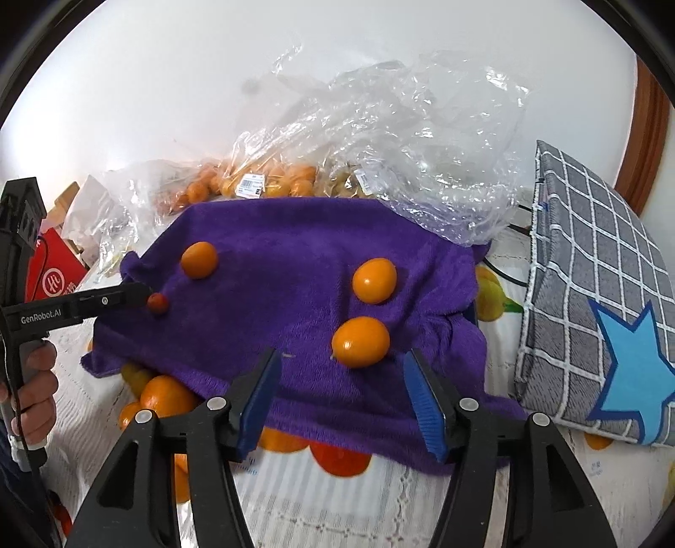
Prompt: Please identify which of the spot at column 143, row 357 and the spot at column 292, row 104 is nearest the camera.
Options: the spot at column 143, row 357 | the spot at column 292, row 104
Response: the spot at column 143, row 357

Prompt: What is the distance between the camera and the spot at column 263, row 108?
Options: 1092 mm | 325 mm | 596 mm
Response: 325 mm

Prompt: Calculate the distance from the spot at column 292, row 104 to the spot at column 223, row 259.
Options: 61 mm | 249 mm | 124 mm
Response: 249 mm

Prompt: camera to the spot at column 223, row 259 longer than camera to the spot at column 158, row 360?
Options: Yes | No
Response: Yes

